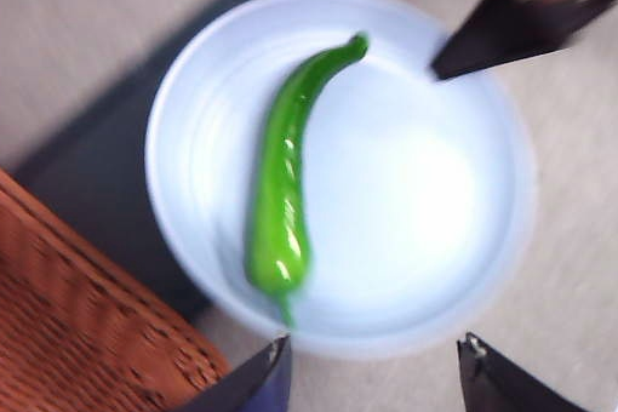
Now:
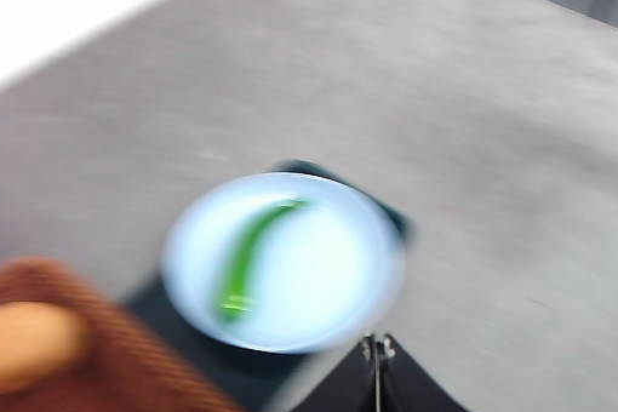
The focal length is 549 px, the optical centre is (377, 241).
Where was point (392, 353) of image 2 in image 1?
on the gripper
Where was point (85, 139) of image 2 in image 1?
out of view
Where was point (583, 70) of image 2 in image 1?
out of view
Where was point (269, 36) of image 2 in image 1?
out of view
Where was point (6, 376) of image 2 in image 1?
out of view
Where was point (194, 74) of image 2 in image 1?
out of view
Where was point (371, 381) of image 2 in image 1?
on the gripper
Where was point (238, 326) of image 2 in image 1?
hidden
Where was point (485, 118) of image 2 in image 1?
out of view
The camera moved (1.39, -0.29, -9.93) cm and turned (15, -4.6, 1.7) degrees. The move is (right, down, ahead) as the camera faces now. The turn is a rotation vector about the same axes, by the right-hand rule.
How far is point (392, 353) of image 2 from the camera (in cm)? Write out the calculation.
In image 1: it moves with the camera, so can't triangulate
Depth by eye ≈ 12.0 cm
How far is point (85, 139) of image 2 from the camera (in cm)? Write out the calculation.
In image 1: out of view, so can't triangulate
Depth by eye ≈ 60.5 cm
